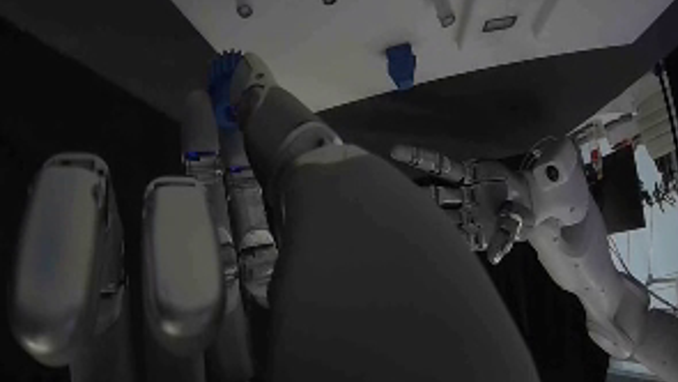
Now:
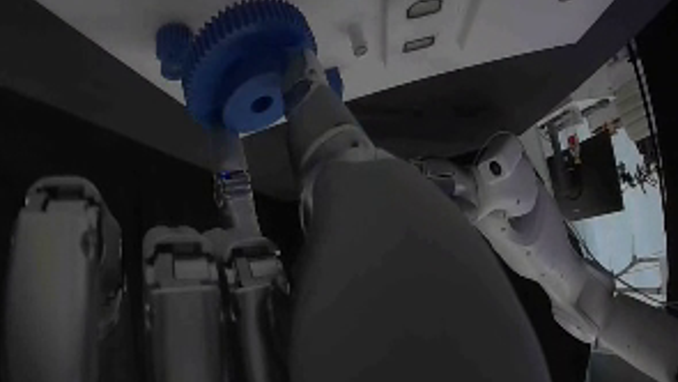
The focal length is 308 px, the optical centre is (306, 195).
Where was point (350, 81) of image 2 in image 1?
[423, 60]
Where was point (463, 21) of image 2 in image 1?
[542, 5]
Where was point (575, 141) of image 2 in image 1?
[598, 155]
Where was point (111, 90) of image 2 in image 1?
[155, 48]
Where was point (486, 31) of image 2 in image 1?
[562, 18]
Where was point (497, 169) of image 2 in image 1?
[554, 173]
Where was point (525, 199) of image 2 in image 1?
[578, 207]
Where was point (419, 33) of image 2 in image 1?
[503, 10]
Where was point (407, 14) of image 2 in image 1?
out of view
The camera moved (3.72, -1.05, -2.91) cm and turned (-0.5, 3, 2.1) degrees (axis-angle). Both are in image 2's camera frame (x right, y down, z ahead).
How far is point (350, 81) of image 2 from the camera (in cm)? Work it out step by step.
In image 1: (423, 60)
Lens distortion: too large to triangulate
Depth ≈ 26.7 cm
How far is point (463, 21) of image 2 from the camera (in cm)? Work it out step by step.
In image 1: (542, 5)
Lens distortion: too large to triangulate
Depth ≈ 20.0 cm
